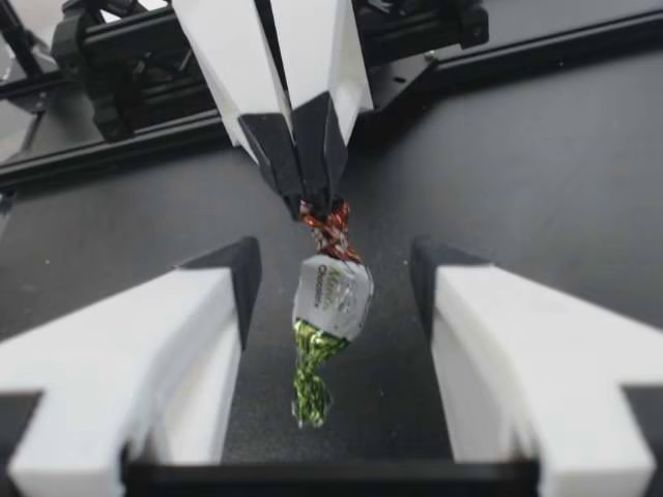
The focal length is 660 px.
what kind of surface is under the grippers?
a dark, flat tabletop
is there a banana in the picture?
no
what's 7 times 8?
56
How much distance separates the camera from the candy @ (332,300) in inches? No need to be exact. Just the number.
6
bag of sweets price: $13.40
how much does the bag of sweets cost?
$13.40
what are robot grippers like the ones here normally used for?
grabbing and holding things
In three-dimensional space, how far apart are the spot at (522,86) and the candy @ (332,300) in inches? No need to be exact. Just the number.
19
